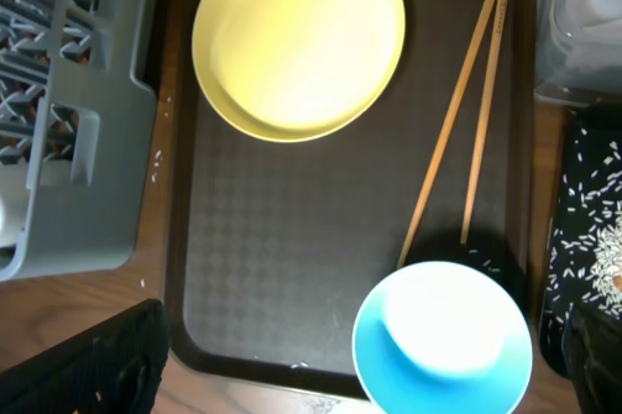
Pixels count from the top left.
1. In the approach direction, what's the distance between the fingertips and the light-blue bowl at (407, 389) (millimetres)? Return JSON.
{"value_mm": 136}
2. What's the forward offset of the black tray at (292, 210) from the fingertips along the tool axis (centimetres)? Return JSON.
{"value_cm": 23.4}
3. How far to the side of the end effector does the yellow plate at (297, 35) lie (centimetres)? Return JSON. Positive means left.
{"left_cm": 5.8}
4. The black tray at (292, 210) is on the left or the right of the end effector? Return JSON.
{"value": "left"}
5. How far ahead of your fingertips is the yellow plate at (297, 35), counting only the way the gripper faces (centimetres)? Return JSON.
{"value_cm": 30.0}
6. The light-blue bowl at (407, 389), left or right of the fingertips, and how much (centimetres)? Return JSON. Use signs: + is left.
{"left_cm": -3.3}
